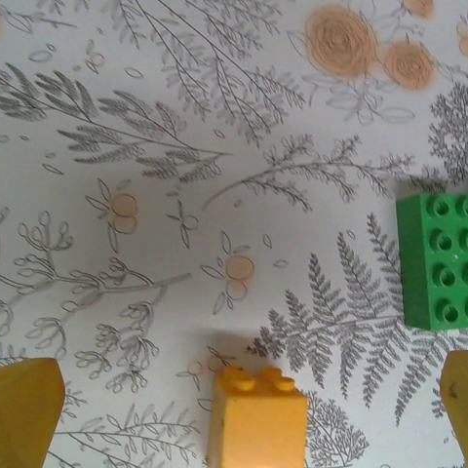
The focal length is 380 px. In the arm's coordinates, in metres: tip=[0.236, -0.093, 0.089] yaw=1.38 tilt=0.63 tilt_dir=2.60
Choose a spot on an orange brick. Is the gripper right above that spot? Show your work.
Orange brick: pixel (258, 416)
Going straight down, the gripper lands at: (208, 336)
Error right in the image ≈ 0.014 m
Error up in the image ≈ -0.026 m
Image right, in the arm's axes = (cos(yaw), sin(yaw)) = (cos(1.38), sin(1.38)) = (0.190, 0.982)
Image up, in the arm's axes = (-sin(yaw), cos(yaw)) = (-0.982, 0.190)
Move = error right × image right + error up × image up = 0.014 × (0.190, 0.982) + (-0.026) × (-0.982, 0.190) = (0.028, 0.009) m
Target = tip + move = (0.236, -0.093) + (0.028, 0.009) = (0.264, -0.084) m
Distance to move = √(0.028² + 0.009²) = 0.029 m
Lined up (within 0.02 m)? 0.029 ≥ 0.02, so no
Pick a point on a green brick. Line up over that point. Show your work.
Green brick: pixel (443, 277)
Going straight down, the gripper lands at: (208, 336)
Error right in the image ≈ 0.106 m
Error up in the image ≈ 0.024 m
Image right, in the arm's axes = (cos(yaw), sin(yaw)) = (cos(1.38), sin(1.38)) = (0.190, 0.982)
Image up, in the arm's axes = (-sin(yaw), cos(yaw)) = (-0.982, 0.190)
Move = error right × image right + error up × image up = 0.106 × (0.190, 0.982) + 0.024 × (-0.982, 0.190) = (-0.003, 0.109) m
Target = tip + move = (0.236, -0.093) + (-0.003, 0.109) = (0.233, 0.016) m
Distance to move = √((-0.003)² + 0.109²) = 0.109 m
Lined up before the move (within 0.02 m)? 0.109 ≥ 0.02, so no
